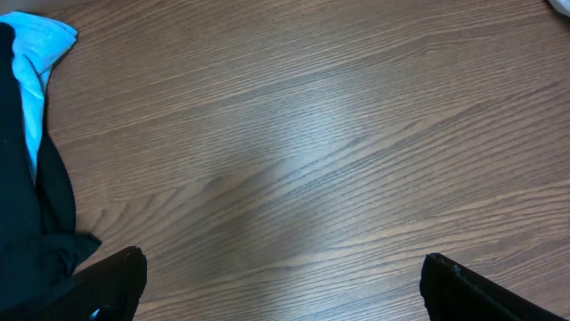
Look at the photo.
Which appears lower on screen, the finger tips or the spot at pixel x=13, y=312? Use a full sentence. The spot at pixel x=13, y=312 is lower in the frame.
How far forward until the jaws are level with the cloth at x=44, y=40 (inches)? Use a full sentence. The gripper's remaining advance to be level with the cloth at x=44, y=40 is 11.9 inches.
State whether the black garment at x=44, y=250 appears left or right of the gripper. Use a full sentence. The side of the gripper that the black garment at x=44, y=250 is on is the left.
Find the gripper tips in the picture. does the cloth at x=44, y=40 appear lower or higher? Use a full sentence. In the picture, the cloth at x=44, y=40 appears higher than the gripper tips.
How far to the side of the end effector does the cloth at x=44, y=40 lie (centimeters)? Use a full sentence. The left/right displacement of the cloth at x=44, y=40 relative to the tool tip is 29.2 centimeters left.
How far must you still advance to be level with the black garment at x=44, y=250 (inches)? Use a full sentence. Along the gripper's pointing direction, the black garment at x=44, y=250 lies ahead of the fingertips by 6.7 inches.
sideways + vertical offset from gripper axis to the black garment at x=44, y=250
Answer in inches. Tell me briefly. It's 10.5 inches left and 6.1 inches down.
